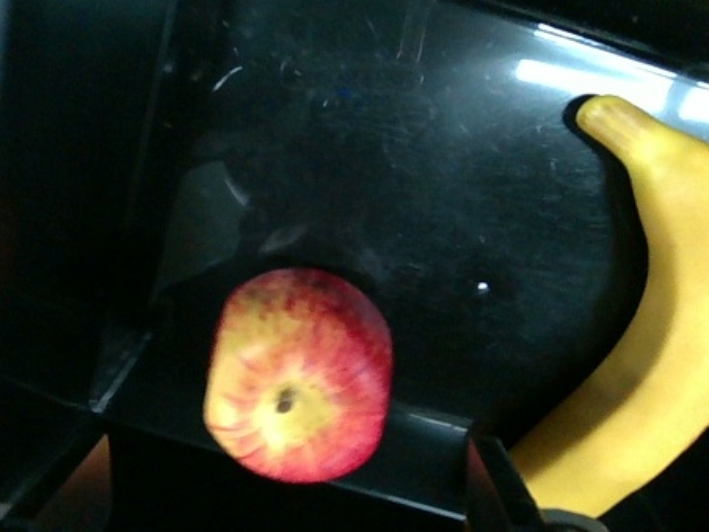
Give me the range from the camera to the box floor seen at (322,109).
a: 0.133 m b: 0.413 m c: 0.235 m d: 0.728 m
c
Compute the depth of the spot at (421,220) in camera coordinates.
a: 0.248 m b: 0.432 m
a
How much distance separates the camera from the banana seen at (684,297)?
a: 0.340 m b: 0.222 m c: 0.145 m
b
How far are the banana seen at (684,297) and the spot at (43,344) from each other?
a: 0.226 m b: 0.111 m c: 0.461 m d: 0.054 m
a
